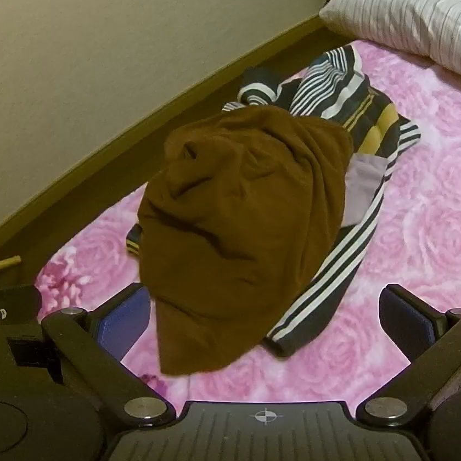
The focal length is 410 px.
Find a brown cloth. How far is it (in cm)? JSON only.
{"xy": [240, 217], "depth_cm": 48.0}
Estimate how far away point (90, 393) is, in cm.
6.2
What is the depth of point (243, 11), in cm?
157.6
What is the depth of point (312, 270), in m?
0.485
